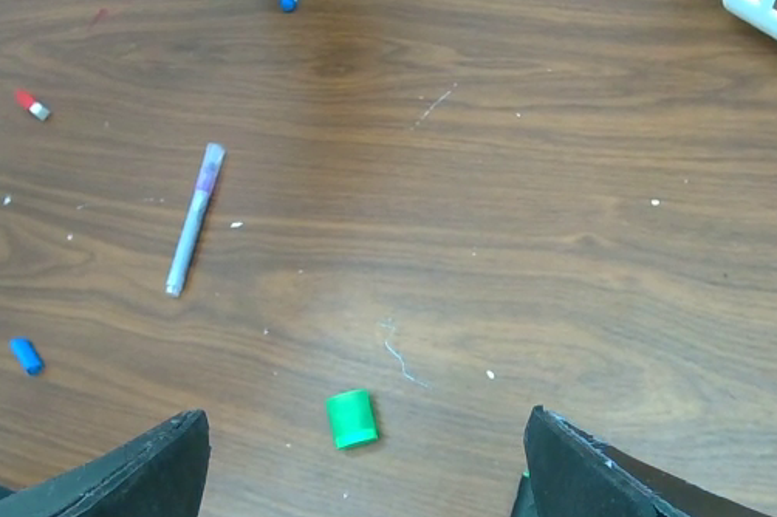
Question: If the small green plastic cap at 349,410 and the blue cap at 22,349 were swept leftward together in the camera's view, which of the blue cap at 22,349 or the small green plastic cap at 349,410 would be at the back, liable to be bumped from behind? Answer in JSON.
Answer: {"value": "the small green plastic cap"}

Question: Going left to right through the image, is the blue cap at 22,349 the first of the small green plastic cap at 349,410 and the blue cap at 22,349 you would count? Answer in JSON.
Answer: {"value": "yes"}

